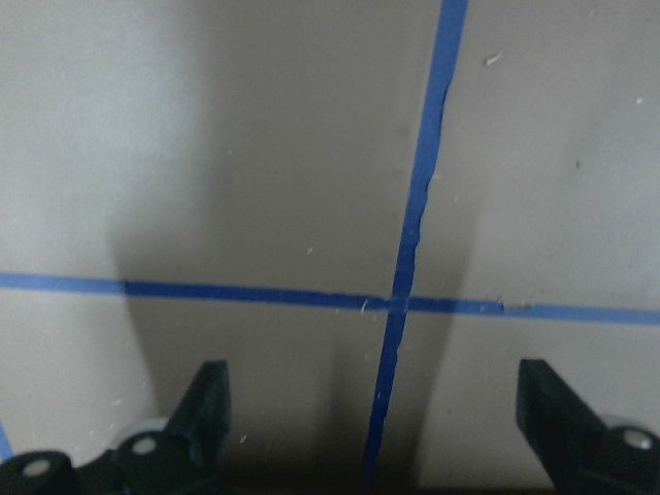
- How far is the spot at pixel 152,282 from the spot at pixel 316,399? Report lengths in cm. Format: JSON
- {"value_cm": 11.9}
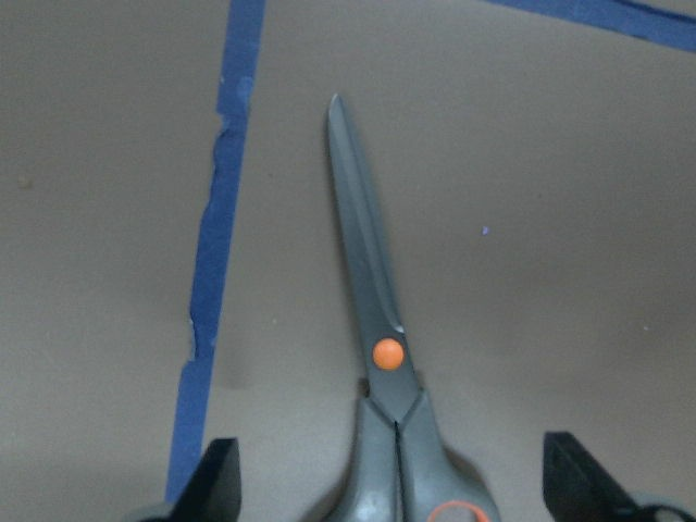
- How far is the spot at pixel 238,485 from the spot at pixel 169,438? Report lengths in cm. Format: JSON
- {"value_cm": 3.8}
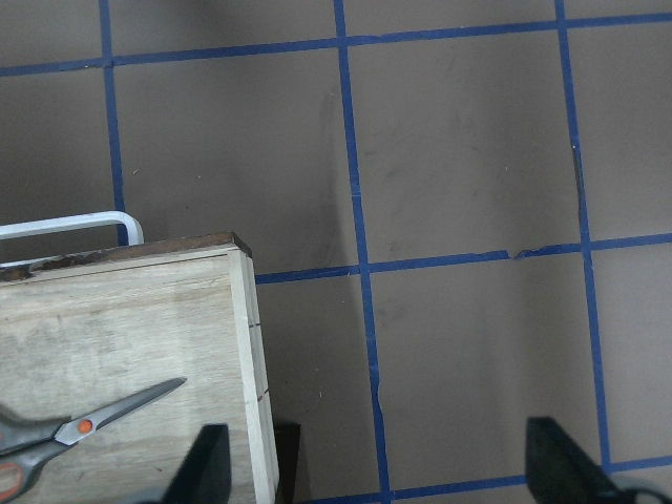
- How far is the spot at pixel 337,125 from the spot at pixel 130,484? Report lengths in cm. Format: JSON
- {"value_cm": 37.5}
